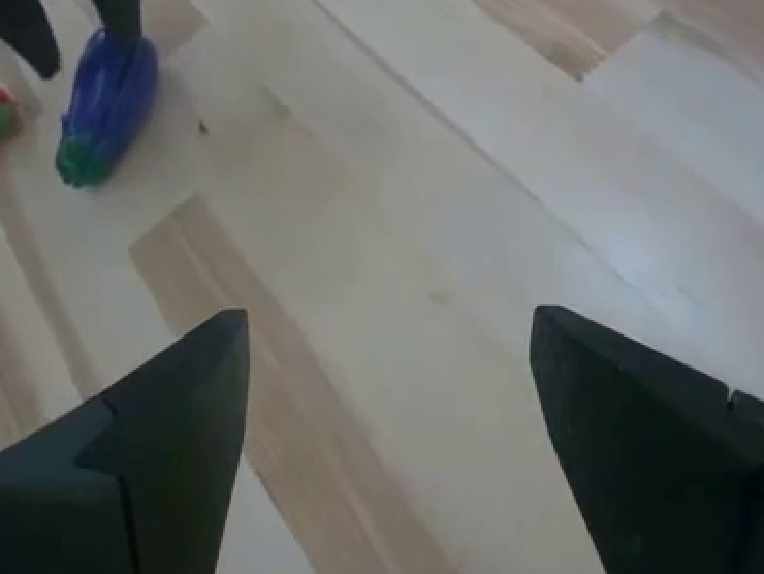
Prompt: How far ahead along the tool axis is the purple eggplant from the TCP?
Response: around 19.2 cm

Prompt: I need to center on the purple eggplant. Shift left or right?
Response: left

